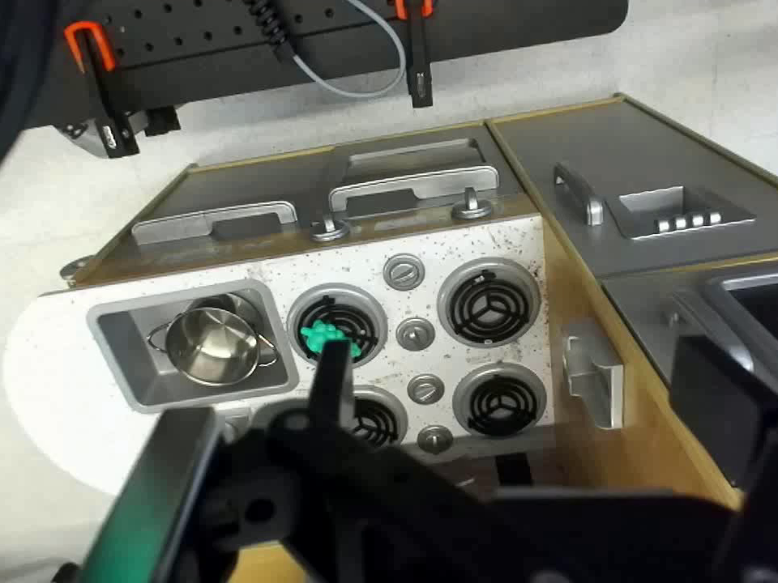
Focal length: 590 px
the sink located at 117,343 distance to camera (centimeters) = 82
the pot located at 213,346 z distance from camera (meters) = 0.83
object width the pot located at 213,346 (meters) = 0.13
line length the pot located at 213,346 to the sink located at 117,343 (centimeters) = 13
